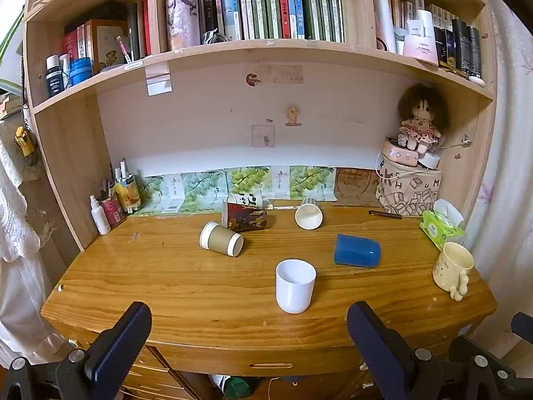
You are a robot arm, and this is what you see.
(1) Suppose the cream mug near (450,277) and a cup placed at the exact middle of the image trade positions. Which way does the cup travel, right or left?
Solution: right
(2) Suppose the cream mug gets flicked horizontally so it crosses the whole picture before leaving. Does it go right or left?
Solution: left
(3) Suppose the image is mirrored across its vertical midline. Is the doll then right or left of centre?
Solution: left
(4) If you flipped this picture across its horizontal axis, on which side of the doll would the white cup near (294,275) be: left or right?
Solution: left
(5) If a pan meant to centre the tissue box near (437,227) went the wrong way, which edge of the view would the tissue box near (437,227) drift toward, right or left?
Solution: right
